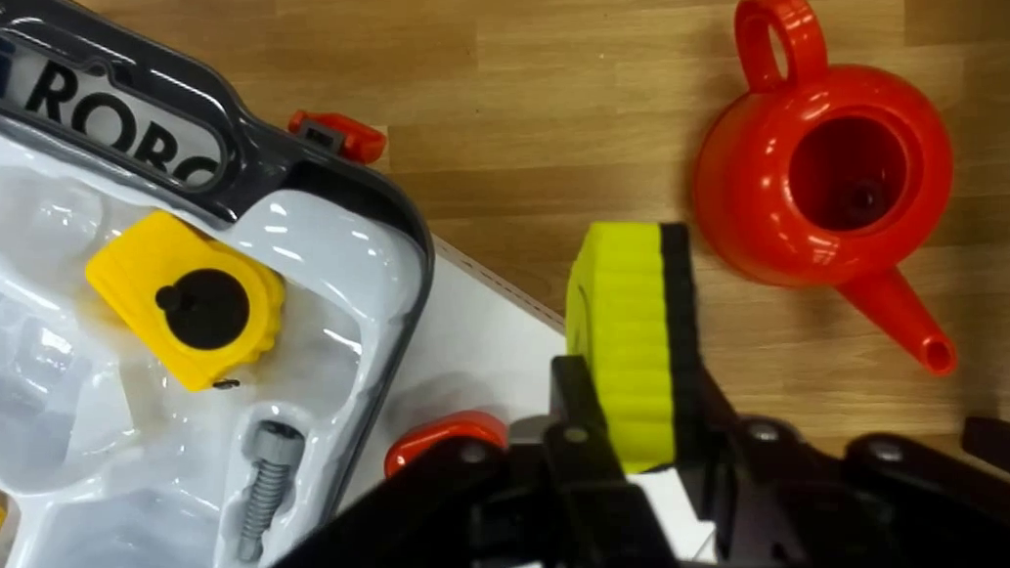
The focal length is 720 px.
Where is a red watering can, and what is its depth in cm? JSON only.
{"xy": [824, 161], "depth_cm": 35.8}
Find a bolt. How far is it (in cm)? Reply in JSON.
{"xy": [277, 440], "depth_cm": 25.7}
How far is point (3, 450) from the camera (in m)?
0.267
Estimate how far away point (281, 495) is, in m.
0.265
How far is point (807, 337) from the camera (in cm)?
41.2
